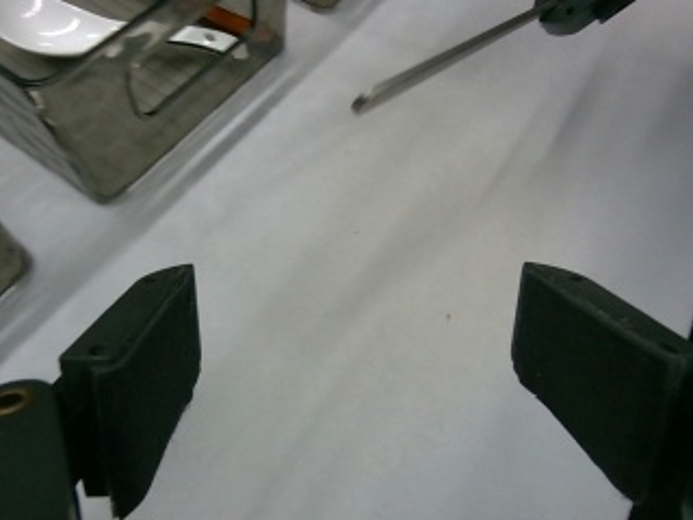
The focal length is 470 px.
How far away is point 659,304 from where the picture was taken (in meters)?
0.235

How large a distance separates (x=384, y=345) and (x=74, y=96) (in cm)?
15.9

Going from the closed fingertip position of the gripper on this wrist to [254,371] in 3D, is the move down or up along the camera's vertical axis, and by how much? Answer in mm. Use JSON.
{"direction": "down", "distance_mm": 40}

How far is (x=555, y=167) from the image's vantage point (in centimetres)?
26.7

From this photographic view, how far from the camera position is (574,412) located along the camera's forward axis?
0.281 ft

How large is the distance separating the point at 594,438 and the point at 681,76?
1.079 ft

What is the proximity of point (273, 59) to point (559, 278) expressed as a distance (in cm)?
23.9

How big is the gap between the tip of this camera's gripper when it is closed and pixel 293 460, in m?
0.102

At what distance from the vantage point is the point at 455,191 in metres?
0.251

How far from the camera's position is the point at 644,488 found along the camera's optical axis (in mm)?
72

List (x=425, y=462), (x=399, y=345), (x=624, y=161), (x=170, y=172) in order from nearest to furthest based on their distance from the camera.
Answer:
(x=425, y=462), (x=399, y=345), (x=170, y=172), (x=624, y=161)

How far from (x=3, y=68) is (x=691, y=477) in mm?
217

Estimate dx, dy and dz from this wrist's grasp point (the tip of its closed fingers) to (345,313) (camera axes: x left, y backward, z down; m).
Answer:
(0.004, -0.100, 0.016)

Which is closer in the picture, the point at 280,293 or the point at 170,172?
the point at 280,293

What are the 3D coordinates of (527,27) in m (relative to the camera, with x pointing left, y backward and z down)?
(-0.121, -0.322, -0.157)

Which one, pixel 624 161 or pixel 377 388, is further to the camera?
pixel 624 161

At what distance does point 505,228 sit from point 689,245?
99mm

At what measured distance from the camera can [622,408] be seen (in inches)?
2.96

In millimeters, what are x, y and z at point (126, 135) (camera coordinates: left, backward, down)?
(98, -204, -56)

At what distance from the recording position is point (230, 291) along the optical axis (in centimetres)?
21.2

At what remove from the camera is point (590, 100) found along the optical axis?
0.295 metres

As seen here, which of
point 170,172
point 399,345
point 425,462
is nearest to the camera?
point 425,462

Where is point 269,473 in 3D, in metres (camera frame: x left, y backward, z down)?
(0.030, -0.180, 0.083)

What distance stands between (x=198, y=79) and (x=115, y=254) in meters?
0.094

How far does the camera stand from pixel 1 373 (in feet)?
0.599

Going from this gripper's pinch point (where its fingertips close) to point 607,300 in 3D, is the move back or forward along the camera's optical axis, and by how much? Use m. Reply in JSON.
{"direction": "back", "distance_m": 0.029}
